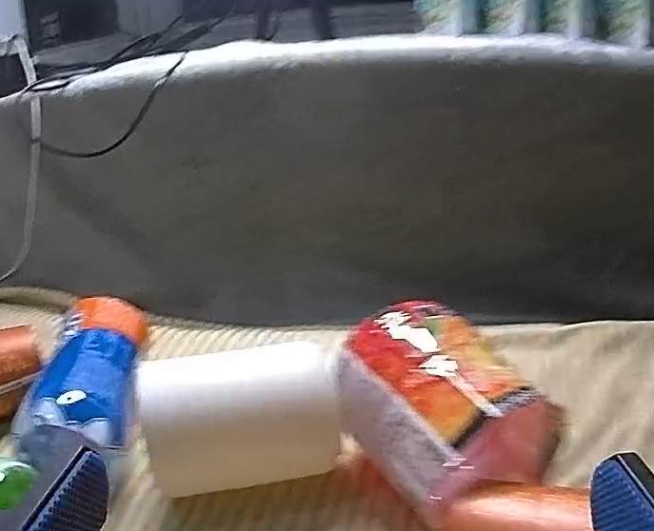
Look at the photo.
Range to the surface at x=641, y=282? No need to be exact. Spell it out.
forty-one centimetres
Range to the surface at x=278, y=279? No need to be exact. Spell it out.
forty-seven centimetres
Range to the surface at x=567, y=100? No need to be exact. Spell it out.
thirty-seven centimetres
